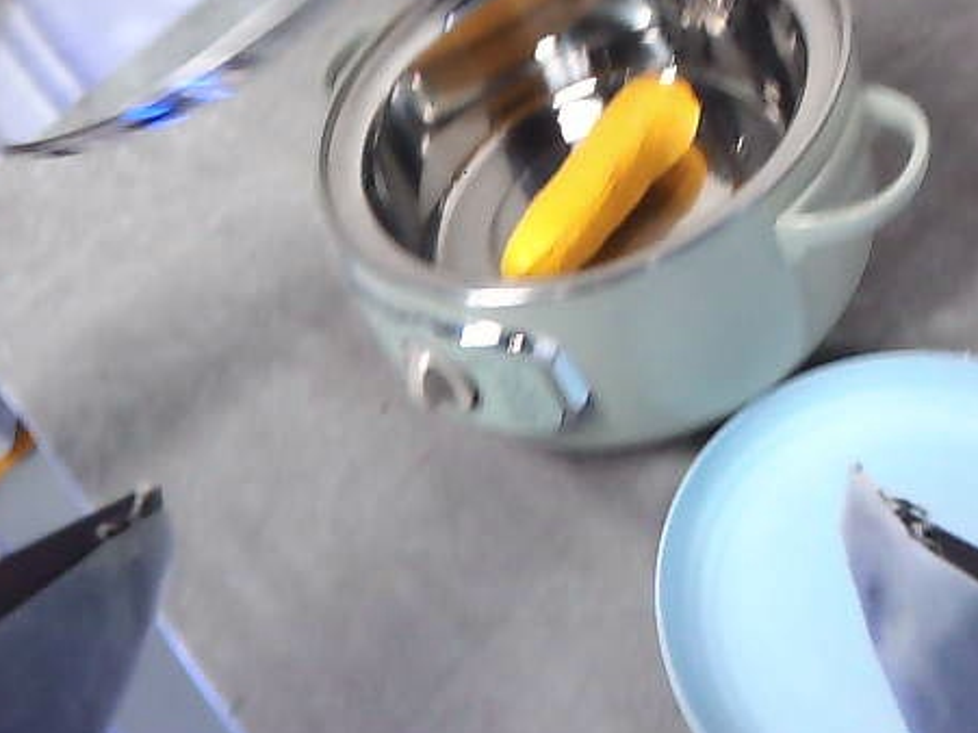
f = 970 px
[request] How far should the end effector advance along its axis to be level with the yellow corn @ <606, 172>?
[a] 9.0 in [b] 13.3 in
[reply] [b] 13.3 in
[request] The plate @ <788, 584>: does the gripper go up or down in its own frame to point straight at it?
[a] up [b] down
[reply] [b] down
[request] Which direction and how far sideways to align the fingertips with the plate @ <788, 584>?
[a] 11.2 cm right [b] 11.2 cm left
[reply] [a] 11.2 cm right
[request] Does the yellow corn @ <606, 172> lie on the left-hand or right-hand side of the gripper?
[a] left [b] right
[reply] [b] right
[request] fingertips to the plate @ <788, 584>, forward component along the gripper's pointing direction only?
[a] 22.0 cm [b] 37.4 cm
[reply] [a] 22.0 cm
